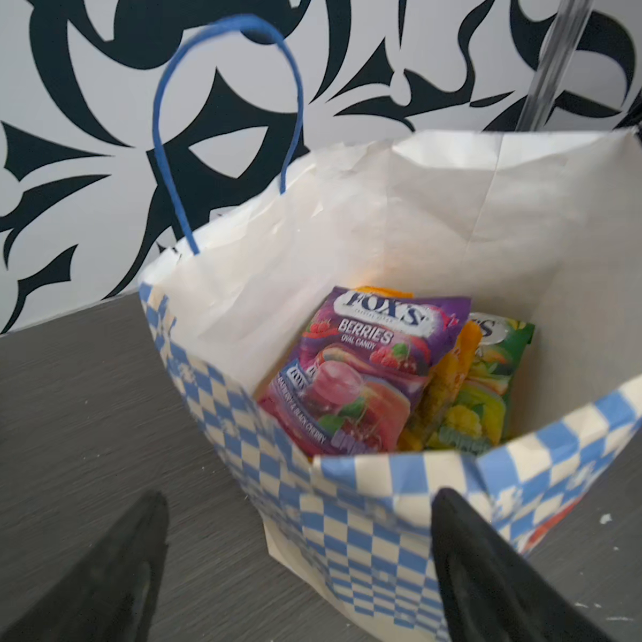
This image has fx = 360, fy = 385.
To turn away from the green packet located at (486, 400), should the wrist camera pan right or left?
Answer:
left
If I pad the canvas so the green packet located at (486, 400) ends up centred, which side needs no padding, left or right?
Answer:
left
